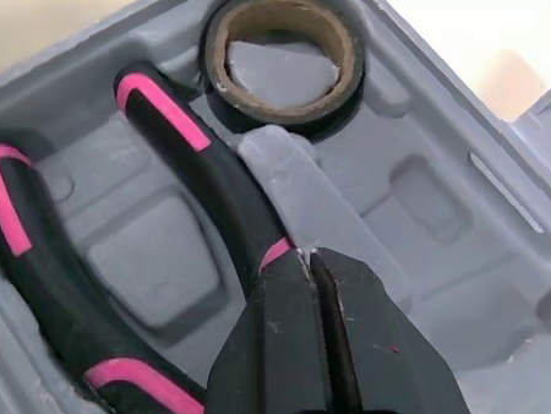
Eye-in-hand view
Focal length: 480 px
[INFO] tape roll (x, y): column 284, row 114
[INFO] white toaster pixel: not in view
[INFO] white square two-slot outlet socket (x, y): no white square two-slot outlet socket in this image
